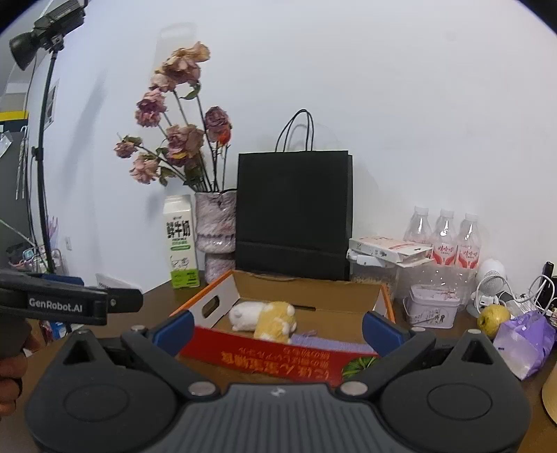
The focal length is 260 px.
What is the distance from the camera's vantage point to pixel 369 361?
0.289 meters

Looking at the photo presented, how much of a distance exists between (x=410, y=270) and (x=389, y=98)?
1.296ft

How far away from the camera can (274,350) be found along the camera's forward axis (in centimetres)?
31.9

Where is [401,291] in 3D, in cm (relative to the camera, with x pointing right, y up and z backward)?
(27.5, -8.9, -53.0)

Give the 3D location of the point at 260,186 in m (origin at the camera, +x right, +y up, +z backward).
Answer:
(-0.040, 0.139, -0.547)

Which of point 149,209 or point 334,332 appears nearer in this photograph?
point 334,332

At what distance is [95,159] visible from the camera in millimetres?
931

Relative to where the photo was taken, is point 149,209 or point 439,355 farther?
point 149,209

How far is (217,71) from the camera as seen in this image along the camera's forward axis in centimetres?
61.9

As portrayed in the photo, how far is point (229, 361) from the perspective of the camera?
0.350 metres

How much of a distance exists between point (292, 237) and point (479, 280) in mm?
440

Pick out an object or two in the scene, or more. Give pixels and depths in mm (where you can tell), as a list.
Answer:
- purple bag (525, 340)
- purple cloth (327, 343)
- pear (492, 315): 351 mm

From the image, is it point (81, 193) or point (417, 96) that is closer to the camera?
point (417, 96)

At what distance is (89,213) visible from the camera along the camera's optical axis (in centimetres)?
103.9

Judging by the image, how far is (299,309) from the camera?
538mm

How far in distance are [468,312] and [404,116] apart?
476mm

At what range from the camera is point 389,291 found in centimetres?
49.0

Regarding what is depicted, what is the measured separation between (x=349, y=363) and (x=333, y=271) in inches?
9.64
